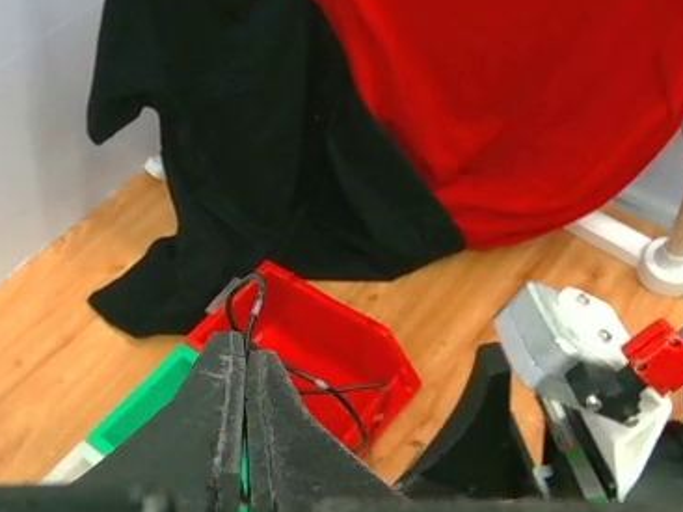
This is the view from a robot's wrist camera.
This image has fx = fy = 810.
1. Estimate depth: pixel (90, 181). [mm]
The camera is 894 mm from pixel (90, 181).
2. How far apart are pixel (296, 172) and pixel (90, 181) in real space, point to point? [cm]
24.9 cm
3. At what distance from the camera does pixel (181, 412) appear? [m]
About 0.103 m from the camera.
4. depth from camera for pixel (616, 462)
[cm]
The depth is 32.1 cm.
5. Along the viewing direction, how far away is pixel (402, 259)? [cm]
Pixel (402, 259) sits about 84.0 cm away.
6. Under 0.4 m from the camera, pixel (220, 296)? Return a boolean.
False
